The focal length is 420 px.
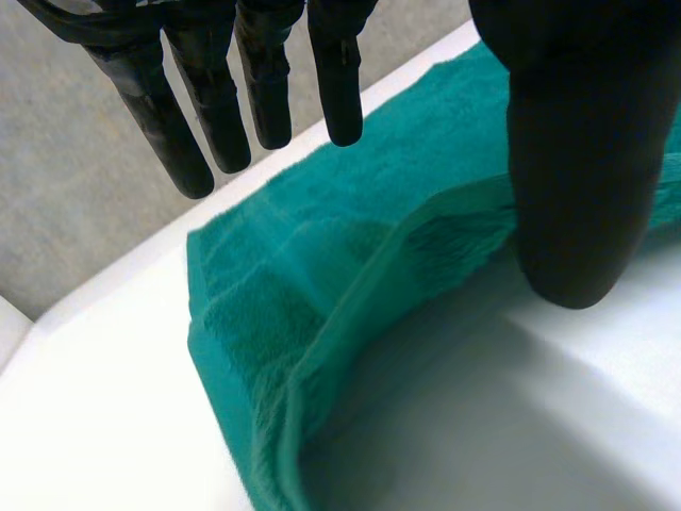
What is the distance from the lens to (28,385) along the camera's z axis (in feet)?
1.262

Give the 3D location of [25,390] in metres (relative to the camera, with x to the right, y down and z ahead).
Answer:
(-0.291, 0.121, 0.380)

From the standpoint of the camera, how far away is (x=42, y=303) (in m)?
0.594

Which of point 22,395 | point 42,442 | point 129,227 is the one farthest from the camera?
point 129,227

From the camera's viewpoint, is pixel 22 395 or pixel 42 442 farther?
pixel 22 395

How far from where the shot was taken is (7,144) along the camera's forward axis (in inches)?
20.67

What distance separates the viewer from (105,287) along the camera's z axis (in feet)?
1.709

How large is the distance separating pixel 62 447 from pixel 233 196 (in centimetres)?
36.9

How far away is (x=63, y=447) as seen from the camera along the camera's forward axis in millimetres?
260

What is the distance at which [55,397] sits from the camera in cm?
33.1

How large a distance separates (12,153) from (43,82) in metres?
0.099

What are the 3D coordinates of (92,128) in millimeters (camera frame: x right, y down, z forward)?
(-333, -174, 552)

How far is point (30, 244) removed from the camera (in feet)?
1.861

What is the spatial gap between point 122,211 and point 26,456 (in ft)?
1.283

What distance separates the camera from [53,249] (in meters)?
0.580

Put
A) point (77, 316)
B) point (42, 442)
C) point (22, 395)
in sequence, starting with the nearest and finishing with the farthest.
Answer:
point (42, 442) < point (22, 395) < point (77, 316)

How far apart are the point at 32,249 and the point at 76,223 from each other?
2.64 inches

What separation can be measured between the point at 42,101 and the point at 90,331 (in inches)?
12.56

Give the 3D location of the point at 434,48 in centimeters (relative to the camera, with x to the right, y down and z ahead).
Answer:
(14.8, -33.4, 65.9)

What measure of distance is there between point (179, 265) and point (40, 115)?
0.980 feet

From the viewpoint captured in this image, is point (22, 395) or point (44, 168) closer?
point (22, 395)

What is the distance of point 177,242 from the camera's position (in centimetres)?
51.8
